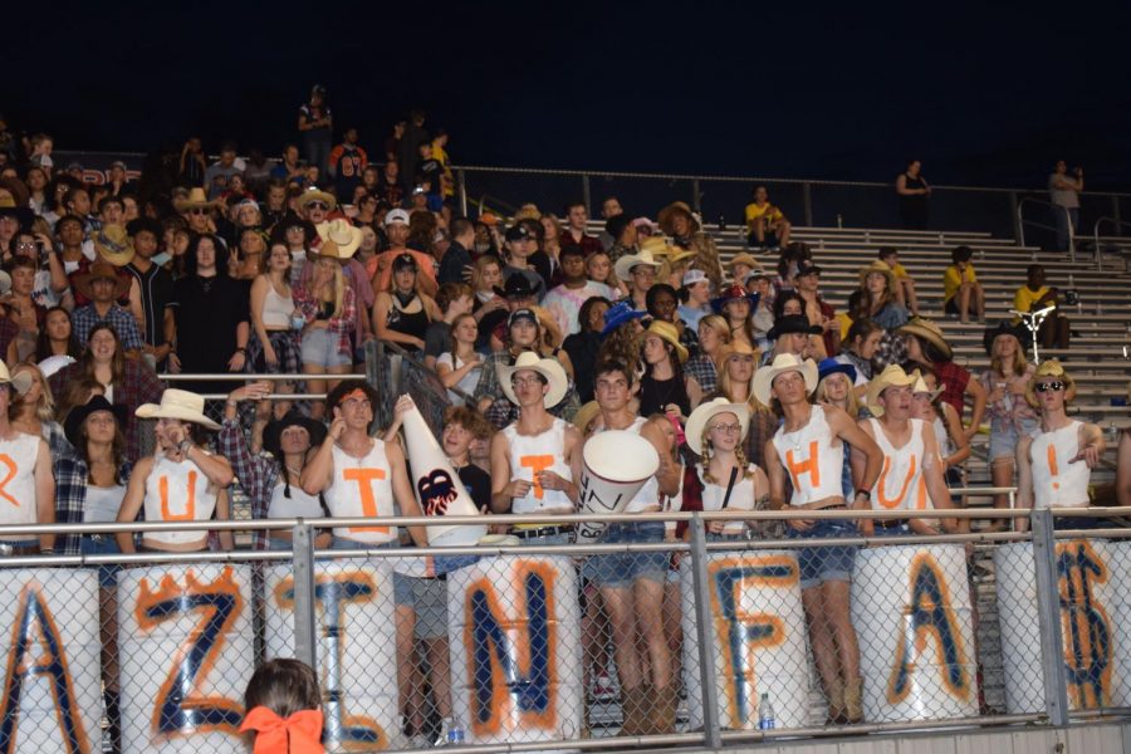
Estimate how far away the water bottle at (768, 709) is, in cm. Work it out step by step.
Edges: (766, 692), (766, 730)
Physical span ≈ 17.8 cm
Apparent span = 730 − 692 = 38 px
Focal length ≈ 2960 px
Depth = focal length × physical span / apparent span = 2960 × 17.8 / 38 = 1386.5 cm
